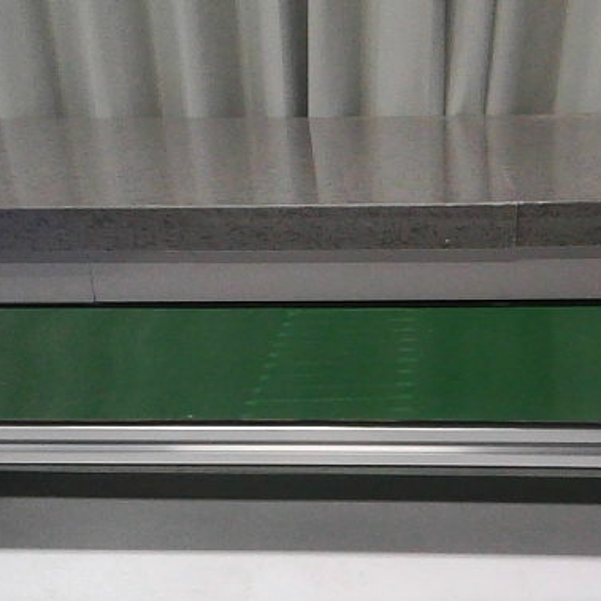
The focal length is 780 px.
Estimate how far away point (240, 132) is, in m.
1.326
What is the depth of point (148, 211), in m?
0.655
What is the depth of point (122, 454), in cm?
37.0
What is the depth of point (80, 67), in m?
1.281
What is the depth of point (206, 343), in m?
0.442
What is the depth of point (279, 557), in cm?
37.5
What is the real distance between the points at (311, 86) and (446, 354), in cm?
92.9
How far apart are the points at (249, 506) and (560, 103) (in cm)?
103.7
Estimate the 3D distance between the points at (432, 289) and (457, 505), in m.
0.317
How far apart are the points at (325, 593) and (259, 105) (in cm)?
109.2
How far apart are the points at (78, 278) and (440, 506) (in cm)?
45.0
